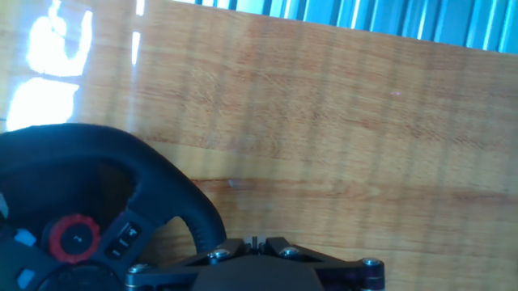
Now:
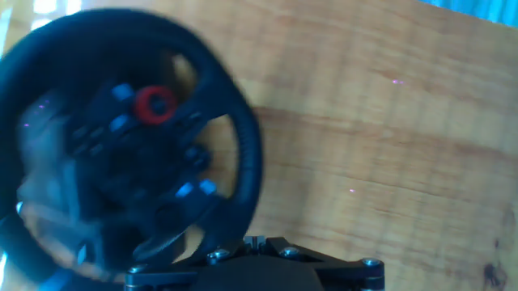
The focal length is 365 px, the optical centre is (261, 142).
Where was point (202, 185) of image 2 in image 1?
out of view
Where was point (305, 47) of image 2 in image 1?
[269, 103]
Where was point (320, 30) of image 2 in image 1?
[285, 82]
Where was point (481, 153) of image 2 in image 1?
[484, 201]
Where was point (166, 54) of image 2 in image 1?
[87, 172]
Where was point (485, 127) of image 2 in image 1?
[486, 171]
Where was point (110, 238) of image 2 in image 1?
out of view
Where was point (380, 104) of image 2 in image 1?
[362, 159]
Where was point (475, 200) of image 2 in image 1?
[481, 253]
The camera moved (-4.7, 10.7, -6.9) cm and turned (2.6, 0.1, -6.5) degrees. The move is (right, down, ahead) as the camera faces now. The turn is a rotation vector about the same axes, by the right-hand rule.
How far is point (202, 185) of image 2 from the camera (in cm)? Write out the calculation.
In image 1: out of view, so can't triangulate
Depth by eye ≈ 38.4 cm
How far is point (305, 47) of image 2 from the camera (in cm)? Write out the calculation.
In image 1: (269, 103)
Lens distortion: small
Without the rotation = (269, 103) rotated by (-2.6, -0.1, 6.5) degrees = (272, 121)
Parallax in y = 121 − 47 = 74 px
Pixels from centre = 121 − 142 = -21 px
Depth = (focal length × move down − pixels from centre × move ahead) ÷ parallax = (365 × 10.7 − (-21) × (-6.9)) ÷ 74 = (3905.5 − 144.9) ÷ 74 = 3760.6 ÷ 74 = 50.8 cm
